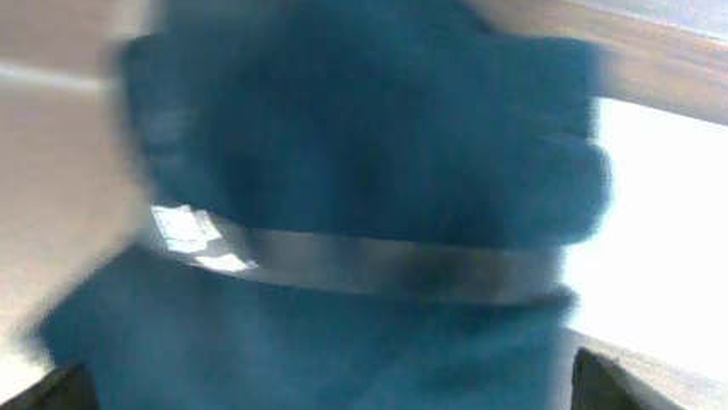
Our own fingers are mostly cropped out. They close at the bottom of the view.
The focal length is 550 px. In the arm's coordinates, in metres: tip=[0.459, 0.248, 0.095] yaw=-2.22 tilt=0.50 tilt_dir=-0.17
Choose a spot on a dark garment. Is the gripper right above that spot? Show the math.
Dark garment: at (341, 111)
Where the gripper would land: (372, 306)
Gap right in the image ~ -0.010 m
Gap up in the image ~ 0.061 m
Image right, in the arm's axes = (cos(yaw), sin(yaw)) = (cos(-2.22), sin(-2.22)) = (-0.605, -0.797)
Image up, in the arm's axes = (-sin(yaw), cos(yaw)) = (0.797, -0.605)
Move = gap right * image right + gap up * image up = -0.010 * (-0.605, -0.797) + 0.061 * (0.797, -0.605) = (0.055, -0.029) m
Target = tip + move = (0.459, 0.248) + (0.055, -0.029) = (0.514, 0.219) m
Distance to move = sqrt(0.055**2 + (-0.029)**2) = 0.062 m
Lined up (within 0.02 m)? 0.062 >= 0.02, so no
